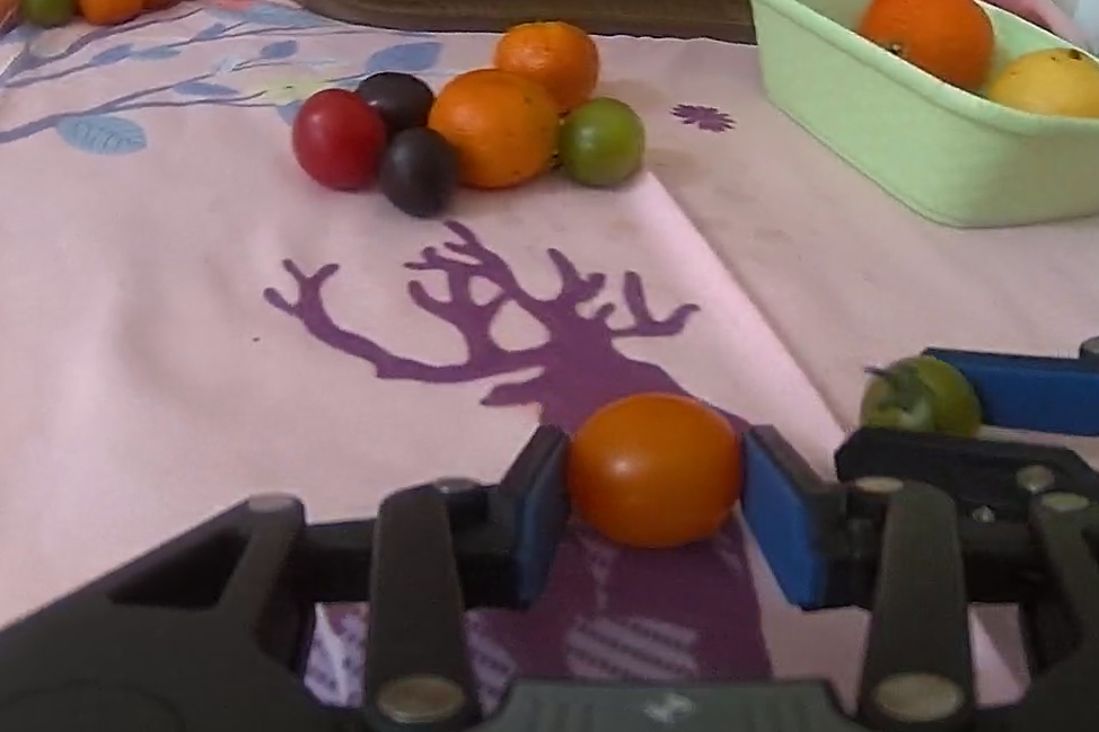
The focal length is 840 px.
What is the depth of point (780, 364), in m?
0.21
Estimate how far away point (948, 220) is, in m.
0.30
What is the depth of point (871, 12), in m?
0.38
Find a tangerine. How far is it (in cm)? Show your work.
Pixel: (500, 120)
Endpoints: (467, 73), (529, 178)
Apparent span = √((529 - 467)² + (178 - 73)²) = 122 px
Physical span ≈ 3.8 cm
Depth = focal length · physical span / apparent span = 840 · 3.8 / 122 = 26.2 cm
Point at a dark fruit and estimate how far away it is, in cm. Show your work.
Pixel: (419, 170)
Endpoints: (403, 211), (434, 132)
Apparent span = √((434 - 403)² + (211 - 132)²) = 85 px
Physical span ≈ 2.4 cm
Depth = focal length · physical span / apparent span = 840 · 2.4 / 85 = 23.7 cm
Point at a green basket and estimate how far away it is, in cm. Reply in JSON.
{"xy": [964, 160], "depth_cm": 27.3}
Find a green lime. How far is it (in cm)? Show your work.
Pixel: (600, 134)
Endpoints: (601, 98), (601, 186)
Apparent span = 186 - 98 = 88 px
Physical span ≈ 2.8 cm
Depth = focal length · physical span / apparent span = 840 · 2.8 / 88 = 26.7 cm
